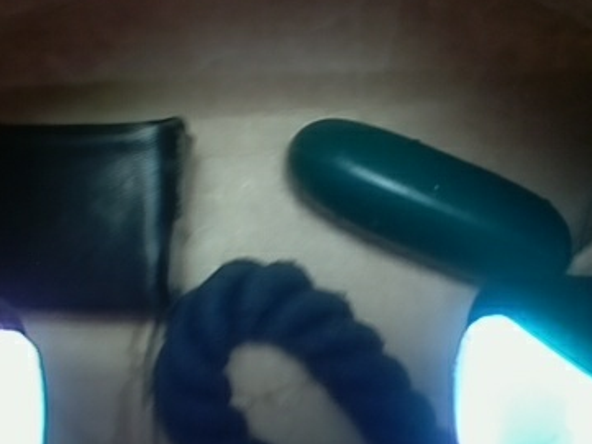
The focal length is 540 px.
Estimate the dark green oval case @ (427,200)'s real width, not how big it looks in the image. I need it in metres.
0.027
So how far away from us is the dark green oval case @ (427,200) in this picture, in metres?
0.127
